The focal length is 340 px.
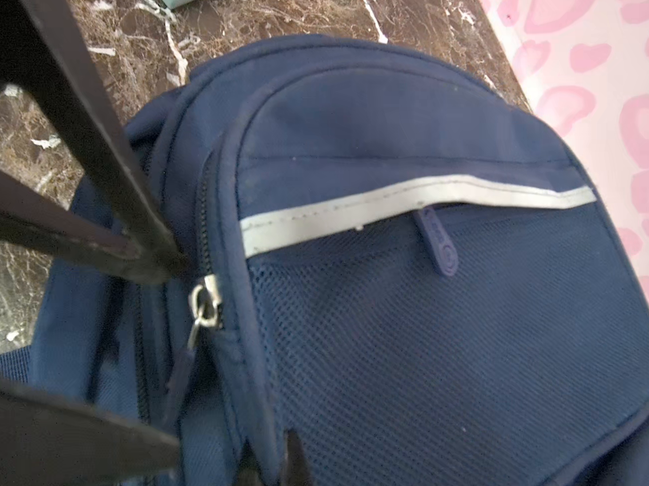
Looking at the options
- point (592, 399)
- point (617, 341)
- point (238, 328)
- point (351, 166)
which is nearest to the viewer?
point (238, 328)

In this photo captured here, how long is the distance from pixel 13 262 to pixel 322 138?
0.185 m

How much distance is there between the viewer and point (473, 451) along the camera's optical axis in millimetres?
129

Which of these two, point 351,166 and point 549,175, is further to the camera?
point 549,175

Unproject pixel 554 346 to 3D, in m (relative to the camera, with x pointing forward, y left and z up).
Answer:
(0.172, -0.100, -0.043)

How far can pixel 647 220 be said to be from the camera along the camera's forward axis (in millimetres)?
437

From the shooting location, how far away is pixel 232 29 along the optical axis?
0.276 m

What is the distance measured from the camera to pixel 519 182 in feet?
0.595

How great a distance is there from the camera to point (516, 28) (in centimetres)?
49.4

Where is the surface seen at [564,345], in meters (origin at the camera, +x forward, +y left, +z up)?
(0.176, -0.107, -0.043)

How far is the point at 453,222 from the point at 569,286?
82 millimetres

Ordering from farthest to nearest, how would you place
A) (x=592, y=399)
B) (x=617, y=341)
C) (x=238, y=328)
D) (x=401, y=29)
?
(x=401, y=29), (x=617, y=341), (x=592, y=399), (x=238, y=328)

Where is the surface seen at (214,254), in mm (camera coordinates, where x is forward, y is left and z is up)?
(86, 30, -3)

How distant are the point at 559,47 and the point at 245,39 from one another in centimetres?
40.3

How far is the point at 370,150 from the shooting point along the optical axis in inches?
5.03

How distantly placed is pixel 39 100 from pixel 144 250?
0.141 ft

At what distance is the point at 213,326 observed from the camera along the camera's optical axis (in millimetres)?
83

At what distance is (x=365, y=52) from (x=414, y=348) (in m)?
0.110

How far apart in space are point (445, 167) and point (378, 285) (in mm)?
59

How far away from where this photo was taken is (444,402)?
128 millimetres

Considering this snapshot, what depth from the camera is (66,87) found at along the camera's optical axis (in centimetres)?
5.4

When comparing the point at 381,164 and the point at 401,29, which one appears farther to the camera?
the point at 401,29

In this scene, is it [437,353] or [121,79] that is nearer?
[437,353]
